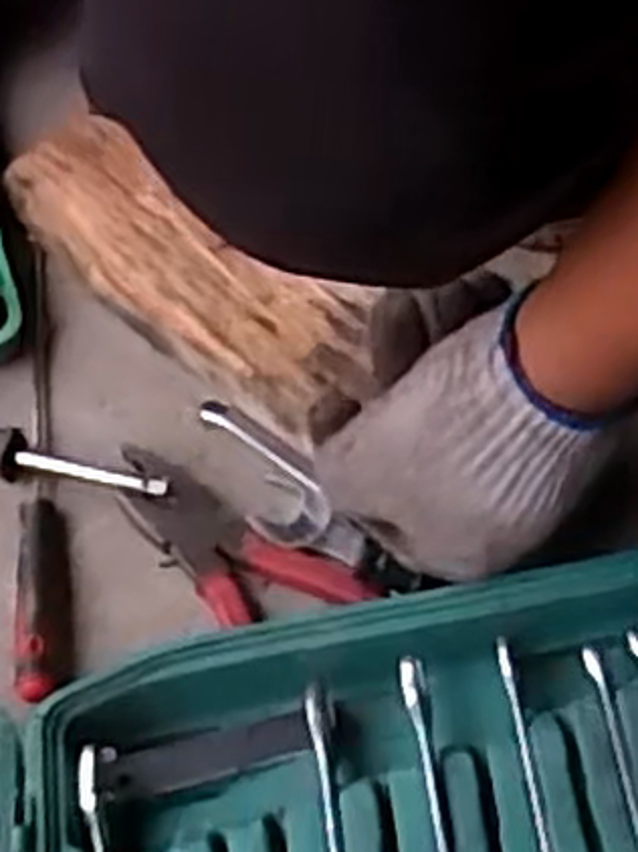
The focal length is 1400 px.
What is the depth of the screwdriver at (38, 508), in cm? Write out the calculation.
Edges: (44, 251), (33, 702)
True size parallel to the image plane ≈ 19.0 cm
Apparent size = √((44 − 33)² + (702 − 251)²) = 451 px
Depth = focal length × true size ÷ apparent size = 1400 × 19.0 ÷ 451 = 59.0 cm
